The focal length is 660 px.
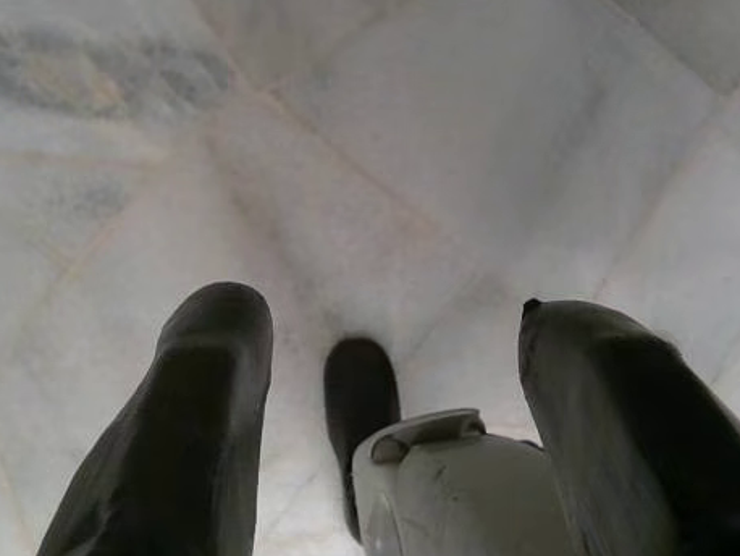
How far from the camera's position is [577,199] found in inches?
26.64

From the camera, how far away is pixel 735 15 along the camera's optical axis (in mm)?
693

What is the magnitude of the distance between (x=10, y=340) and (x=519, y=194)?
53.0cm

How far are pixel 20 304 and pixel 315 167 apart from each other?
32.4 cm

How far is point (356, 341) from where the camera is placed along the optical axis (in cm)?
65.6

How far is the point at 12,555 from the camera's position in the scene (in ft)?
2.08

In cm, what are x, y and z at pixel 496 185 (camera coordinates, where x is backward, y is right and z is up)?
(-66.7, 12.8, 9.5)

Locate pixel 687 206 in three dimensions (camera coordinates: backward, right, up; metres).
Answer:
(-0.690, 0.329, 0.075)

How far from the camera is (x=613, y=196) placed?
0.68 metres

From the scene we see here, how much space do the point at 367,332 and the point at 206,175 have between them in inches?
8.85

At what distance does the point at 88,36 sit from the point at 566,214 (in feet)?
1.69

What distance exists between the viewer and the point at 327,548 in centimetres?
65.4

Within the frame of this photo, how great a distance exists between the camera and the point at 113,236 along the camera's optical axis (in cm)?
63.5

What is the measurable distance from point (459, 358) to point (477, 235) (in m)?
0.12

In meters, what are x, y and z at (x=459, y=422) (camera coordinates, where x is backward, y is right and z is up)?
(-0.351, 0.047, -0.076)

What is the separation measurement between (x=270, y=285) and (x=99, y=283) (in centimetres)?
17.0

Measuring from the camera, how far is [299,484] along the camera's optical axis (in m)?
0.65

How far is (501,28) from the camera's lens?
0.66 metres
